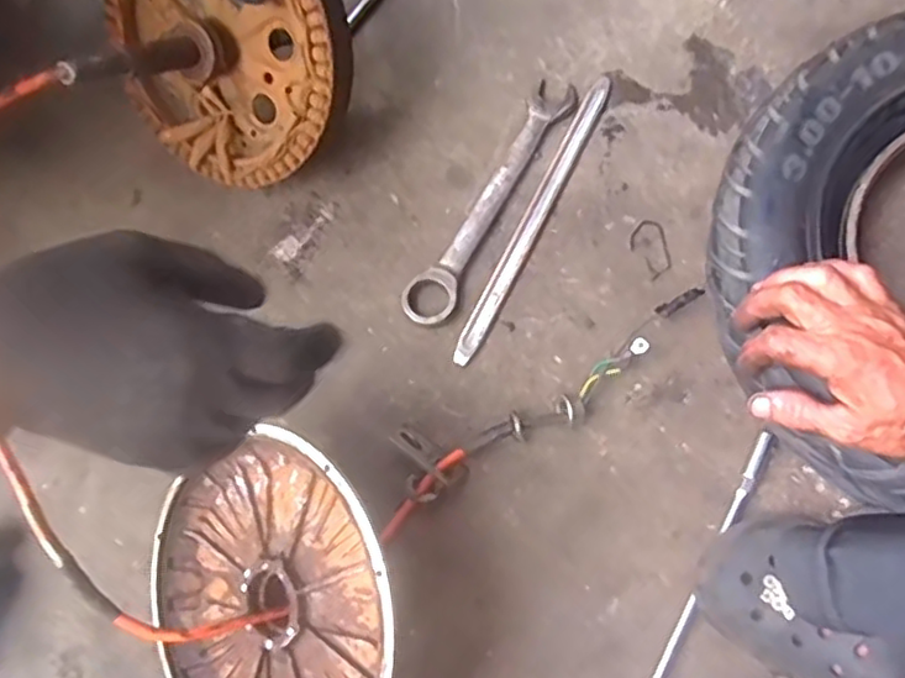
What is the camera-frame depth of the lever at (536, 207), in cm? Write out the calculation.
Opposite edges: (608, 79), (457, 365)
Actual span across the line of sight ≈ 27.0 cm
Span in pixels = √((608 - 457)² + (365 - 79)²) = 323 px
Focal length ≈ 750 px
Depth = focal length · actual span / span in pixels = 750 · 27.0 / 323 = 62.7 cm
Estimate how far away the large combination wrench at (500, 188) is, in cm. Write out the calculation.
Opposite edges: (569, 84), (414, 324)
Actual span across the line of sight ≈ 23.8 cm
Span in pixels = √((569 - 414)² + (324 - 84)²) = 286 px
Depth = focal length · actual span / span in pixels = 750 · 23.8 / 286 = 62.4 cm
